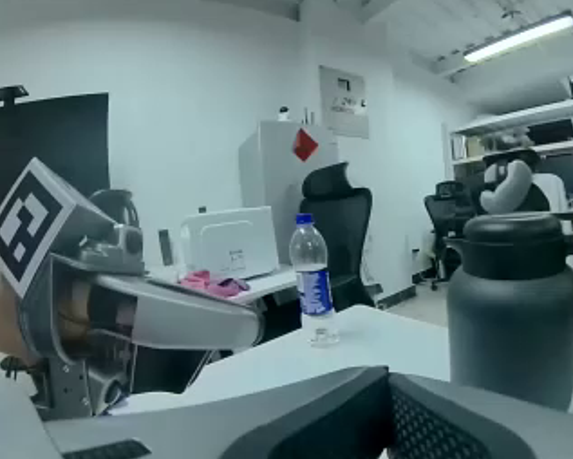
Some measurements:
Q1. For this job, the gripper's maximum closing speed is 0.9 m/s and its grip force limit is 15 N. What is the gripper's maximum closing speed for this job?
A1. The maximum closing speed is 0.9 m/s.

Q2. The pink cloth @ (212,284) — depth?
A2. approximately 0.90 m

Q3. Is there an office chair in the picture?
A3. Yes, there is.

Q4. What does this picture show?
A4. A wide-angle indoor view shows a clear plastic bottle and a dark jug on a white table, with gripper parts in the foreground and office chairs behind.

Q5. How much distance separates the camera from the point at (192,51)?
A5. approximately 1.87 m

Q6. Is the point at (499,93) at a shallower depth than the point at (225,172)?
A6. no

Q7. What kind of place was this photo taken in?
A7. An office or lab room

Q8. So how far is the pink cloth @ (212,284) from the point at (393,270)?
A8. approximately 1.95 m

